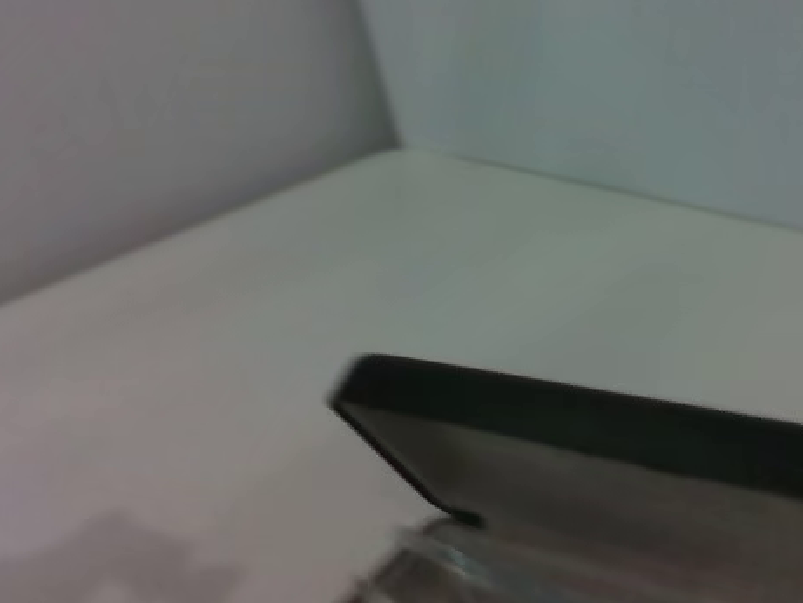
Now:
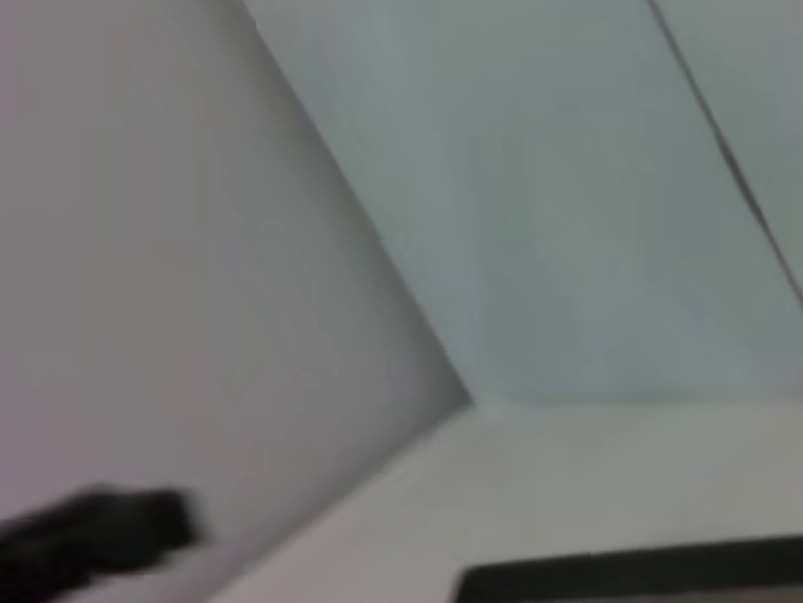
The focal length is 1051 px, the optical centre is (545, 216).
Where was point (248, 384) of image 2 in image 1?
[138, 55]
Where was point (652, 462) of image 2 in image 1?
[605, 266]
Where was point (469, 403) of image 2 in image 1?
[397, 145]
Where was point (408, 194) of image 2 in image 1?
out of view
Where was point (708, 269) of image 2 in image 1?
[743, 52]
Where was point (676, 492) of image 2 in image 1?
[631, 308]
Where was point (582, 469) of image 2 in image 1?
[518, 253]
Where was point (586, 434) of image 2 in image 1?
[528, 214]
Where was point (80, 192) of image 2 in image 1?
out of view
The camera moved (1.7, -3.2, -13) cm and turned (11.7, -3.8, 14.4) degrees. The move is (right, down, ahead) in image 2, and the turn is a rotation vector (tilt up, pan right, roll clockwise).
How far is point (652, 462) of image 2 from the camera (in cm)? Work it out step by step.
Match in image 1: (605, 266)
Lens distortion: small
Without the rotation = (605, 266) rotated by (-11.7, 3.8, -14.4) degrees = (716, 459)
Disparity in x = 716 - 652 = 64 px
Pixels from centre = 716 - 545 = 171 px
Depth = (focal length * move right - pixels from centre * move ahead) / disparity = (1051 * 1.7 - 171 * (-13)) / 64 = (1786.7 - (-2223)) / 64 = 4009.7 / 64 = 62.7 cm
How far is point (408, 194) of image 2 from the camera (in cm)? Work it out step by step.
Match in image 1: out of view, so can't triangulate
Depth ~ 80.3 cm
